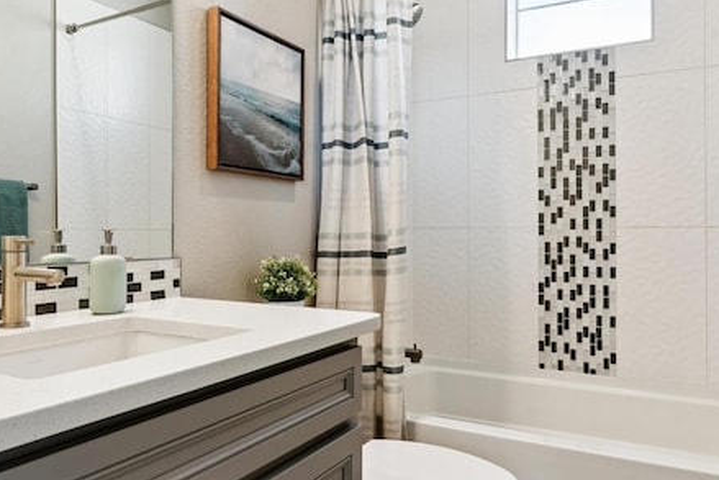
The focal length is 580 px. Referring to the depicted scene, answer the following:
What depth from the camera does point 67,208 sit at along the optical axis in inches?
48.6

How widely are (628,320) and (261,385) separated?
2.05 meters

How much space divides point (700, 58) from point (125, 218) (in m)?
2.26

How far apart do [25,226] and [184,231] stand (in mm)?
472

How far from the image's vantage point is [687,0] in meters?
2.42

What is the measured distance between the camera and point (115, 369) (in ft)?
2.40

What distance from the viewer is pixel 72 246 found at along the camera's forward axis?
1.24 meters

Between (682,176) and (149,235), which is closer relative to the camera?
(149,235)

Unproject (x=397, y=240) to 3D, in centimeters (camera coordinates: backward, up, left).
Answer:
(-204, 0, -13)

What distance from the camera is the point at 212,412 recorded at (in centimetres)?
79

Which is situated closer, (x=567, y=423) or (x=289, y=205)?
(x=289, y=205)

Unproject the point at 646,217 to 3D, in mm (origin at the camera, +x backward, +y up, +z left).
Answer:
(-2485, 96, -1159)

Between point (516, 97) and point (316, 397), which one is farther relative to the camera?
point (516, 97)

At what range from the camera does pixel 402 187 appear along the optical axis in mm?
2041

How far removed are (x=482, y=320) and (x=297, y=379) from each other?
6.22 ft

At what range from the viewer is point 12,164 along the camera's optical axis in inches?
43.4

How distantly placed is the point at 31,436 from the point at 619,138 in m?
2.50

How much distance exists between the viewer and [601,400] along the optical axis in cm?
247

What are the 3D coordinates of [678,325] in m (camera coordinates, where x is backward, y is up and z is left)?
(-2.44, -0.34, -1.26)

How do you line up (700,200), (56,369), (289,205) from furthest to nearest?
(700,200), (289,205), (56,369)

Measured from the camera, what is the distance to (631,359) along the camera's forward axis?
2506 millimetres

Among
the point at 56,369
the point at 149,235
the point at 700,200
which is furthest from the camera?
the point at 700,200

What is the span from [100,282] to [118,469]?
63 cm
